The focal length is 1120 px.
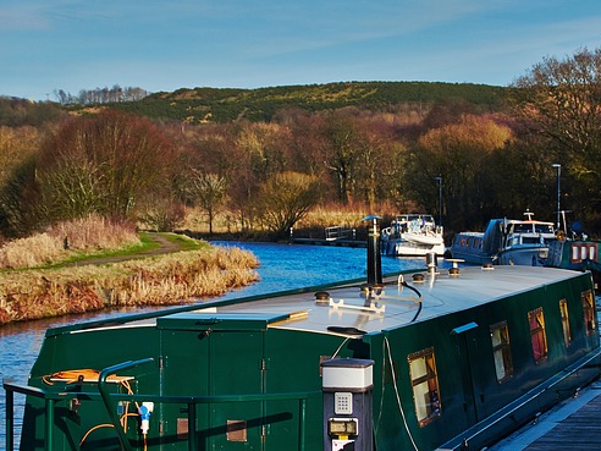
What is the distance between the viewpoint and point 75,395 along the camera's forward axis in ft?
26.0

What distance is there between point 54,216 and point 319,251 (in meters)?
23.6

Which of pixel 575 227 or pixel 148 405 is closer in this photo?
pixel 148 405

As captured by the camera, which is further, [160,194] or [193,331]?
[160,194]

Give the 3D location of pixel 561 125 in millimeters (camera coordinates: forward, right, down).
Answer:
(62162, 14388, -5515)

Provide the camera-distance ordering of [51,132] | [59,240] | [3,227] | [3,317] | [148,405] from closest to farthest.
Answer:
[148,405] → [3,317] → [59,240] → [3,227] → [51,132]

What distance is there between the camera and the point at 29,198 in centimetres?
4767

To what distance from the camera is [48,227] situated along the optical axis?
43660 mm

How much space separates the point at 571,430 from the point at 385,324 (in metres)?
3.06

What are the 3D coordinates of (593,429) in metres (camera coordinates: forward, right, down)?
(11.71, 3.07, 2.14)

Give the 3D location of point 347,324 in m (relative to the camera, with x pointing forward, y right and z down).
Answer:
(9.81, 0.41, 0.87)

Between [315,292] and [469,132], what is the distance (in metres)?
64.9

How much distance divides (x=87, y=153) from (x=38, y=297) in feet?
71.9

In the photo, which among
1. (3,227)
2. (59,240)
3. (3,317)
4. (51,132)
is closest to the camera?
(3,317)

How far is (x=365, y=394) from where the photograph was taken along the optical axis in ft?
23.4

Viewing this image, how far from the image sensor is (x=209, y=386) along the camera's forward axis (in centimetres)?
930

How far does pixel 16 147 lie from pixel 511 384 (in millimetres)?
46386

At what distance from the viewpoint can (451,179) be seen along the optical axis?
7502 centimetres

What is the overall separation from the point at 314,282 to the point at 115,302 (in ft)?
33.8

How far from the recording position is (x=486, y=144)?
242 feet

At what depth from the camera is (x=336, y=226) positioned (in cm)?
7950

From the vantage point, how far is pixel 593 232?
5872cm

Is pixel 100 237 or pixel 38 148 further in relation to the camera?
pixel 38 148
